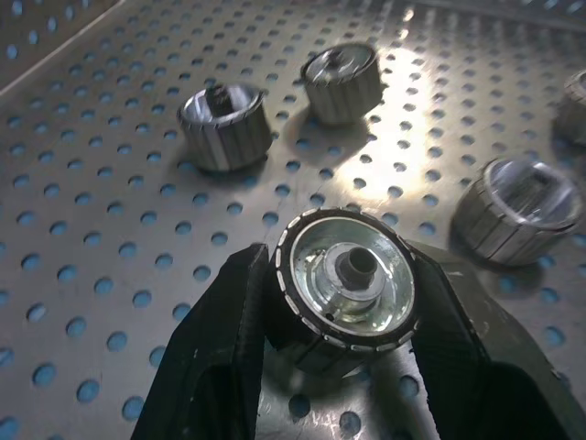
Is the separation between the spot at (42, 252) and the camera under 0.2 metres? Yes.
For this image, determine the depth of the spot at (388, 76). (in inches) 8.6 inches.
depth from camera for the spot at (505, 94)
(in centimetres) 21.4 centimetres.
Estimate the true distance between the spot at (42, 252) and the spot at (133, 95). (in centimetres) 10.3 centimetres.
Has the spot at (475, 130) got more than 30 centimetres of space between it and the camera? No.
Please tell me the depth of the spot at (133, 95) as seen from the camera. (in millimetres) 200 millimetres.
